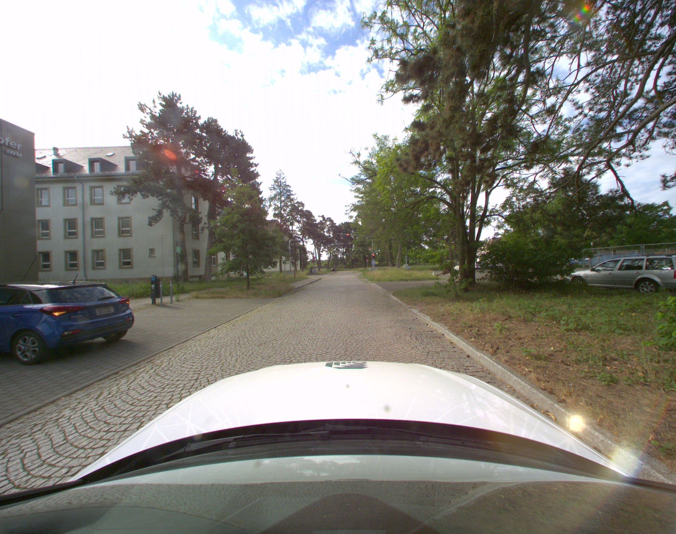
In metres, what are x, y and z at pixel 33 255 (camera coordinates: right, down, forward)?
(-18.67, -0.57, 15.25)

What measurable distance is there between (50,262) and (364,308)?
123 feet

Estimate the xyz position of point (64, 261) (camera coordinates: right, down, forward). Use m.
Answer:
(-30.34, -0.43, 27.59)

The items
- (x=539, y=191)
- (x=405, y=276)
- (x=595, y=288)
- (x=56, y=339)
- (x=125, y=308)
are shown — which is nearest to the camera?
(x=56, y=339)

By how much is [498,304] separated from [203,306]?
1151 centimetres

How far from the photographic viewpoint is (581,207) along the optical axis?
892 cm

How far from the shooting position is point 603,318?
4.17 m

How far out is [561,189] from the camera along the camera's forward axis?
27.0 ft

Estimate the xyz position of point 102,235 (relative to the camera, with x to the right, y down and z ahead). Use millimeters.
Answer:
(-26286, -3203, 27660)

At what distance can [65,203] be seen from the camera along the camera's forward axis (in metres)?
27.7

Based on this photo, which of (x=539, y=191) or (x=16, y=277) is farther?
(x=16, y=277)

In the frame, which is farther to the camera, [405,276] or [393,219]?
[405,276]

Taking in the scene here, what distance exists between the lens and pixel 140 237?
90.1 feet

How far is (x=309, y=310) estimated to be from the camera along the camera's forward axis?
29.3 ft

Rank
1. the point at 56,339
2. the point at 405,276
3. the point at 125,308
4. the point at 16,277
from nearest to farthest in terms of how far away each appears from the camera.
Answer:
the point at 56,339 < the point at 125,308 < the point at 16,277 < the point at 405,276

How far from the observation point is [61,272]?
2760cm

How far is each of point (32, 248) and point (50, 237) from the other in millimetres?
18125

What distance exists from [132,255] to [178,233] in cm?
509

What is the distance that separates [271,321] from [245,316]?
2.06 meters

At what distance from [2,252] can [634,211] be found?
1135 inches

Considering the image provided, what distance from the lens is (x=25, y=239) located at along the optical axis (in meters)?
15.0

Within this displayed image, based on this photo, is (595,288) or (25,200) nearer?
(595,288)

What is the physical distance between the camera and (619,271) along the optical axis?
32.5 feet
